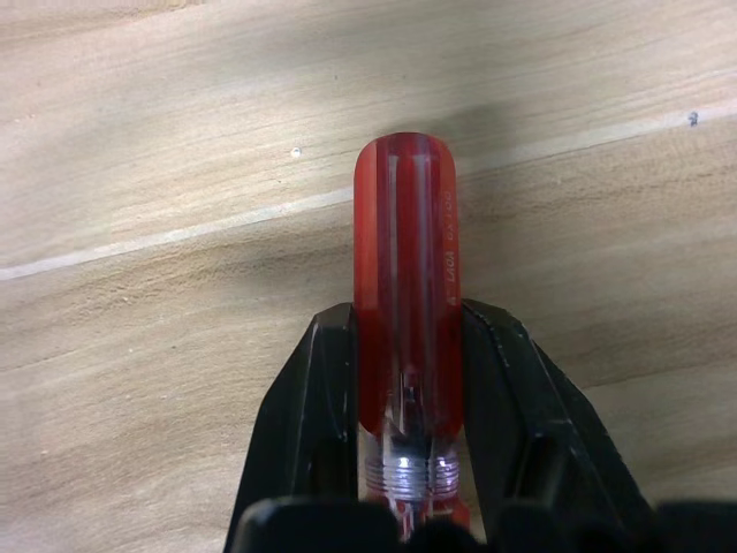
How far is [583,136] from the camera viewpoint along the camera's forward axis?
0.117m

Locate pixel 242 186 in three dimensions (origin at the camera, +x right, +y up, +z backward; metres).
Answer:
(-0.034, 0.025, -0.123)

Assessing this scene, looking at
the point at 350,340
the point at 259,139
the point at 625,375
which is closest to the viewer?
the point at 350,340

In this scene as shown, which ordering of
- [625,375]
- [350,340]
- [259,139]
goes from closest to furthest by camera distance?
[350,340] < [625,375] < [259,139]

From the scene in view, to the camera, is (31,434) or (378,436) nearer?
(378,436)

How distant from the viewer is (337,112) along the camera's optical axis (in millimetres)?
125

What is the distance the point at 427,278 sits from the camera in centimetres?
9.3

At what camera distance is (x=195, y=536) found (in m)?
0.110

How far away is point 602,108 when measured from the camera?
118 millimetres

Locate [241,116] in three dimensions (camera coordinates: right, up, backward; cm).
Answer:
(-3.5, 4.6, -12.8)

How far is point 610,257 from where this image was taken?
11.0 centimetres

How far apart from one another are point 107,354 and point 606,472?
0.386 ft

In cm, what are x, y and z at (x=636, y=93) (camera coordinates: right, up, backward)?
(7.1, 4.9, -11.7)

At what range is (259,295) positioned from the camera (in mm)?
117

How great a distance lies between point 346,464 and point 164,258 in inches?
3.22

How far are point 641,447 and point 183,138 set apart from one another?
0.462 feet

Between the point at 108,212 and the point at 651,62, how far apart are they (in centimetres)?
15.3

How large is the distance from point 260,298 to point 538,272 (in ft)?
0.229

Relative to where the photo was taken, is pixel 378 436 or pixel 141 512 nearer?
pixel 378 436

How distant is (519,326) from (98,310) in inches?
4.27

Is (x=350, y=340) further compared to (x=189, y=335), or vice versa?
(x=189, y=335)

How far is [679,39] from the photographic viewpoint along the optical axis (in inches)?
4.66

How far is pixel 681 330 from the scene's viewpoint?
105mm
